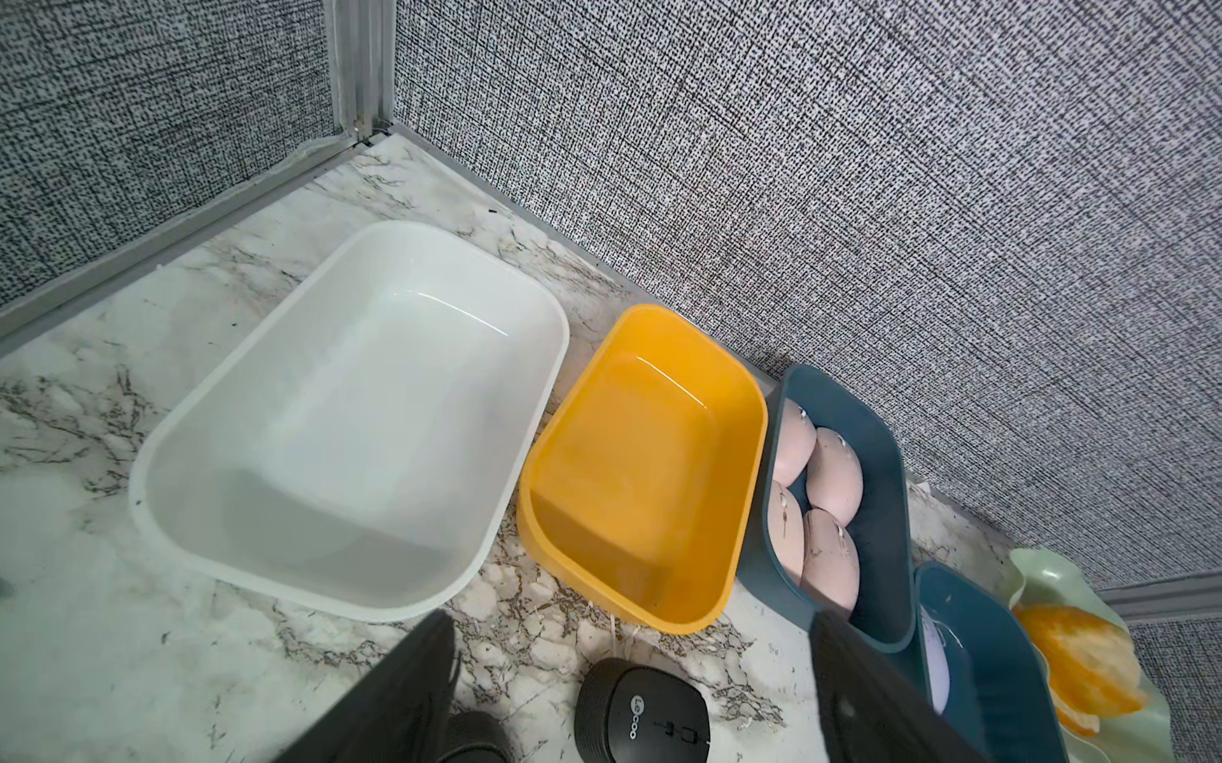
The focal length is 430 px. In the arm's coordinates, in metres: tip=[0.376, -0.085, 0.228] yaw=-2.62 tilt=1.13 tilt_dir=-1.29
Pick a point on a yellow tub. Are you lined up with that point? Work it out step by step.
Yellow tub: at (642, 462)
Going straight down, the gripper lands at: (460, 673)
Error right in the image: about 0.123 m
Error up in the image: about 0.150 m
Image right, in the arm's axes = (cos(yaw), sin(yaw)) = (cos(-2.62), sin(-2.62)) = (-0.867, -0.498)
Image up, in the arm's axes = (-sin(yaw), cos(yaw)) = (0.498, -0.867)
Move = error right * image right + error up * image up = 0.123 * (-0.867, -0.498) + 0.150 * (0.498, -0.867) = (-0.032, -0.191) m
New position = tip + move = (0.376, -0.085) + (-0.032, -0.191) = (0.344, -0.276) m
Distance to move = sqrt((-0.032)^2 + (-0.191)^2) = 0.194 m
Lined up (within 0.02 m)? 0.194 >= 0.02, so no
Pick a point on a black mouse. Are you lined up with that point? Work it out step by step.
Black mouse: at (642, 713)
Going straight down, the gripper lands at: (460, 673)
Error right in the image: about 0.106 m
Error up in the image: about -0.019 m
Image right, in the arm's axes = (cos(yaw), sin(yaw)) = (cos(-2.62), sin(-2.62)) = (-0.867, -0.498)
Image up, in the arm's axes = (-sin(yaw), cos(yaw)) = (0.498, -0.867)
Move = error right * image right + error up * image up = 0.106 * (-0.867, -0.498) + (-0.019) * (0.498, -0.867) = (-0.101, -0.036) m
New position = tip + move = (0.376, -0.085) + (-0.101, -0.036) = (0.275, -0.121) m
Distance to move = sqrt((-0.101)^2 + (-0.036)^2) = 0.107 m
Lined up (within 0.02 m)? 0.107 >= 0.02, so no
